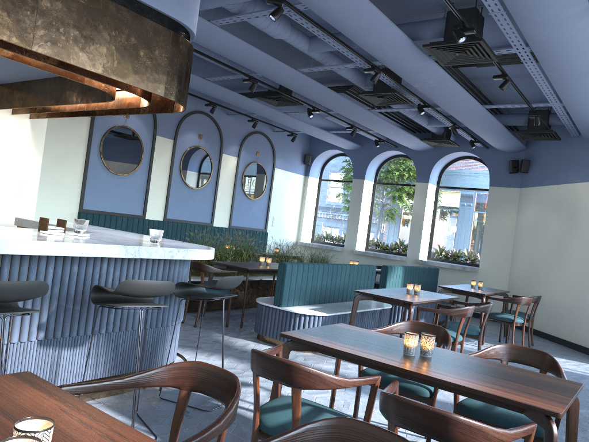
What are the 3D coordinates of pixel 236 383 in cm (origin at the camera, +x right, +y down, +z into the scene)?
(-21, 59, 185)

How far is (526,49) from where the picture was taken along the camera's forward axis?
5286mm

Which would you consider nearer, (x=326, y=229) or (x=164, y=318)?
(x=164, y=318)

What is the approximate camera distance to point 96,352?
349 cm

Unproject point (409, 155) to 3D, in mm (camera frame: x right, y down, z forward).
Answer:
(2588, -1472, 11504)

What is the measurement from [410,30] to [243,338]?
393 centimetres

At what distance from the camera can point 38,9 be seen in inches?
119

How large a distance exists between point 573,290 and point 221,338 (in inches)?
232

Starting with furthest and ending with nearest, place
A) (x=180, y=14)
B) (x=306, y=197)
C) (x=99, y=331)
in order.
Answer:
(x=306, y=197)
(x=180, y=14)
(x=99, y=331)

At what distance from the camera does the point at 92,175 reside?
8334mm

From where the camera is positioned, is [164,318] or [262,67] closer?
[164,318]

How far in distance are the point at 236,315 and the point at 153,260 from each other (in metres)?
3.62

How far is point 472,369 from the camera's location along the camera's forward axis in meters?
2.60

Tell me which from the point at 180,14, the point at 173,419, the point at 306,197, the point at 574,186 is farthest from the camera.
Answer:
the point at 306,197

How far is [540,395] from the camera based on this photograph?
2.29 metres

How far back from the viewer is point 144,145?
907 cm

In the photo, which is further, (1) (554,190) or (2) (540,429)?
(1) (554,190)

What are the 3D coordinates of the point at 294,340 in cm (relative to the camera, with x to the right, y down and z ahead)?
(0, 66, 283)

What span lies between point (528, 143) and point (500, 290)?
3412 millimetres

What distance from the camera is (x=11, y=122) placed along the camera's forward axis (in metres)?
5.73

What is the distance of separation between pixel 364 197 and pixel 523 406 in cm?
1018

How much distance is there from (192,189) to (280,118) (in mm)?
2214

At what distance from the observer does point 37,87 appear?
5.01 metres
